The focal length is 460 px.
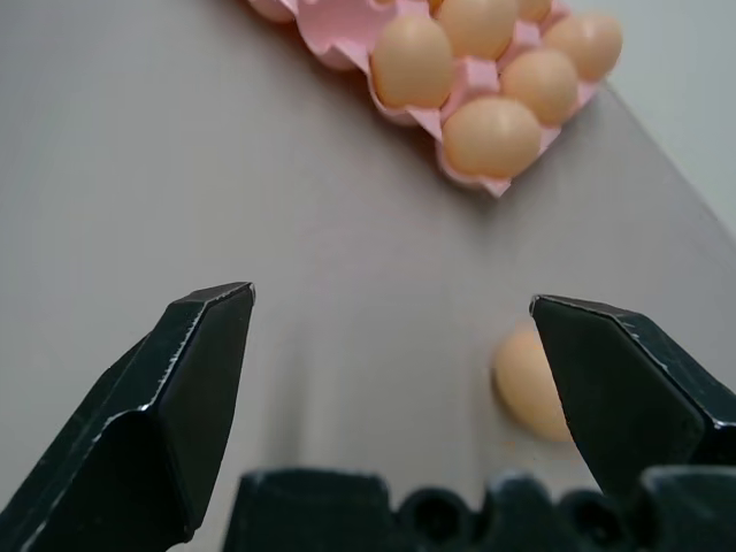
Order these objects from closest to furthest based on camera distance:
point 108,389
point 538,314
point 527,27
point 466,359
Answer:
point 108,389 → point 538,314 → point 466,359 → point 527,27

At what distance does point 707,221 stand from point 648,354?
10.52 inches

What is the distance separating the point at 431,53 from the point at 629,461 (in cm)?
18.7

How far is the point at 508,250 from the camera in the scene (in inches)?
8.88

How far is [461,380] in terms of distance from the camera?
19.2 cm

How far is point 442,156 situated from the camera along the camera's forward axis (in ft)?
0.713

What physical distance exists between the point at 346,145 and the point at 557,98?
106 mm

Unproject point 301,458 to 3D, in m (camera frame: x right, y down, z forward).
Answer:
(-0.022, 0.067, 0.166)

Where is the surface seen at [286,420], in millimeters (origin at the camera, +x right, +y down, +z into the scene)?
(-28, 54, 170)

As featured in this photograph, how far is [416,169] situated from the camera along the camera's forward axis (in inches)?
9.24

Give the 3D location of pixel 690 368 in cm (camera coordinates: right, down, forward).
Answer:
(4.7, 1.3, 6.4)

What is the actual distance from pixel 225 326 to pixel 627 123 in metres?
0.305

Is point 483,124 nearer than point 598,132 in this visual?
Yes

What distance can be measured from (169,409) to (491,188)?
7.24 inches

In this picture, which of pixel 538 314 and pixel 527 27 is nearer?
pixel 538 314

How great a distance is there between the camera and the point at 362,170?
226 millimetres

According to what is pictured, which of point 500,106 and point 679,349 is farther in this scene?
point 500,106

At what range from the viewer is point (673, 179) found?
0.914 ft

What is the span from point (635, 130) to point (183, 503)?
0.327m

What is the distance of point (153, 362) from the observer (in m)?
0.063

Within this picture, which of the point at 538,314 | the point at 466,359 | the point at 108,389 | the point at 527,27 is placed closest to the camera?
the point at 108,389

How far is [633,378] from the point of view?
0.069 m

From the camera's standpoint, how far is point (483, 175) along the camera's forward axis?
0.690 ft
